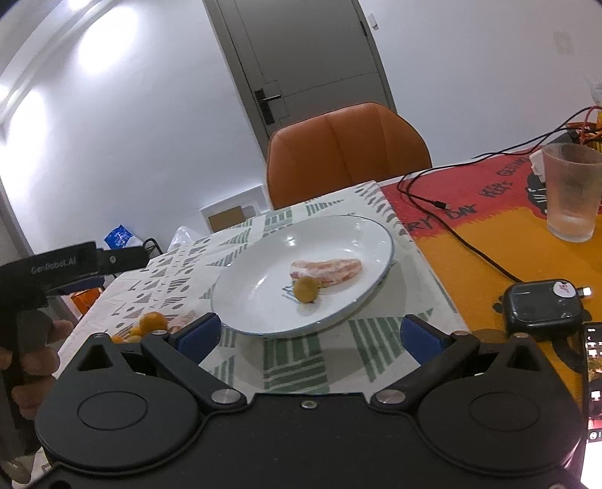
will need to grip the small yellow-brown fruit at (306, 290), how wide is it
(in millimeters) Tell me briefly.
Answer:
Best guess: 28 millimeters.
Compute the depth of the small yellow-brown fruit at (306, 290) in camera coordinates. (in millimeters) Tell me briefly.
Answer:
About 286 millimeters.
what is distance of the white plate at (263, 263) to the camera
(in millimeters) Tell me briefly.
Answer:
About 365 millimeters.
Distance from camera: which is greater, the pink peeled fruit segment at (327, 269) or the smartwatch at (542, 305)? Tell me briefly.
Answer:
The more distant is the pink peeled fruit segment.
